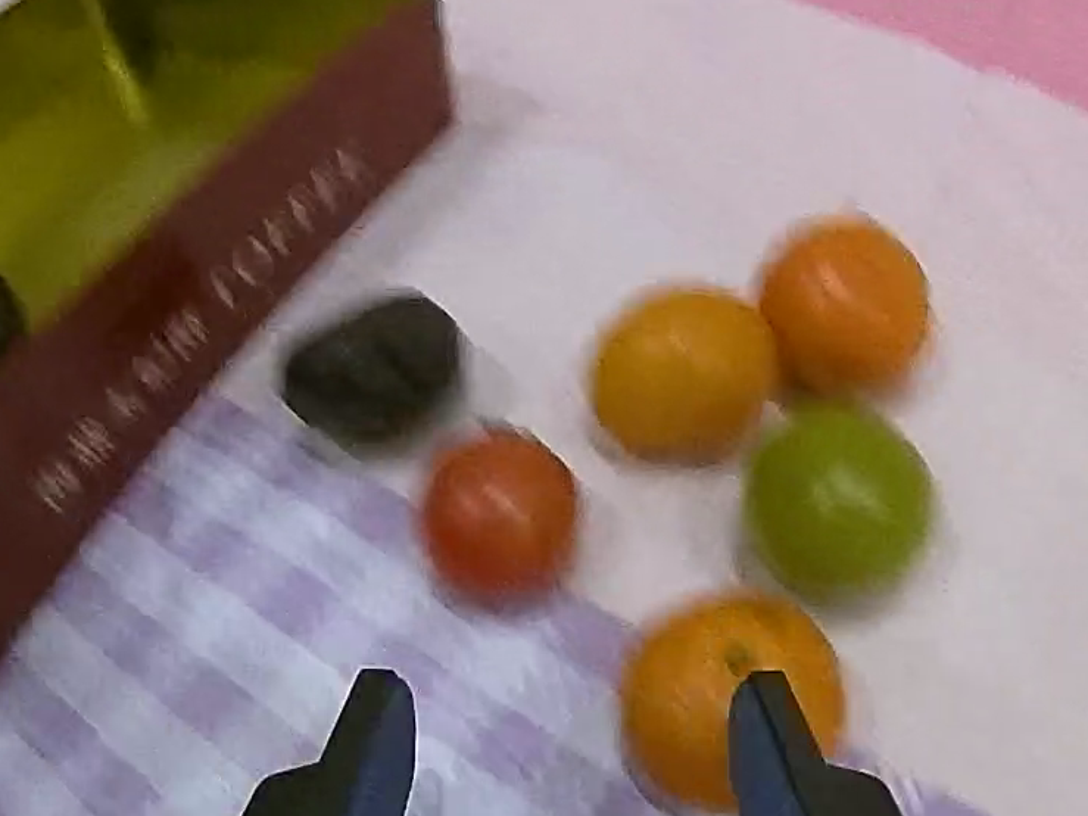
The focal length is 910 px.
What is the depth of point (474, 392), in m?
0.20
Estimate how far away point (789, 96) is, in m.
0.27
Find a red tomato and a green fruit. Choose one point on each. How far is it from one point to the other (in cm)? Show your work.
Red tomato: pixel (504, 501), depth ≈ 15.8 cm
Green fruit: pixel (839, 494), depth ≈ 15.0 cm
Gap in the image plane ≈ 5.7 cm
Depth gap = 15.8 − 15.0 = 0.8 cm
Distance = √(gap in the image plane² + depth gap²) = √(5.7² + 0.8²) = 5.8 cm
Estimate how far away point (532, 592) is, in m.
0.16
